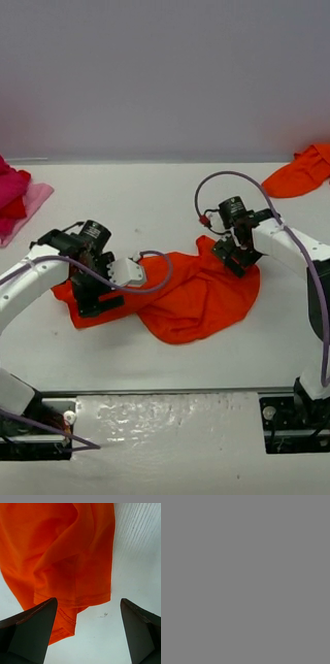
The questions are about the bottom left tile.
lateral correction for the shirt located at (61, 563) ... left
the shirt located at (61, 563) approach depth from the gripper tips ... 4.5cm
